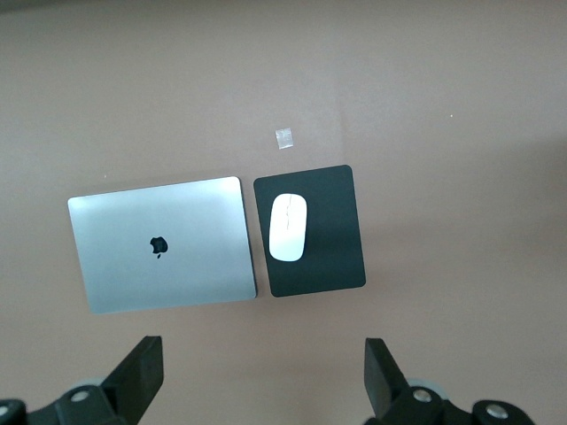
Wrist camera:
(1) image from the wrist: is it up or down to get on the white mouse seen at x=288, y=220
Solution: up
(2) How far forward, along the gripper's axis, is the white mouse seen at x=288, y=220 from the tips of the jaws?
Solution: 16 inches
(3) If you want to line up with the white mouse seen at x=288, y=220, is it a left or a right move?
Solution: right
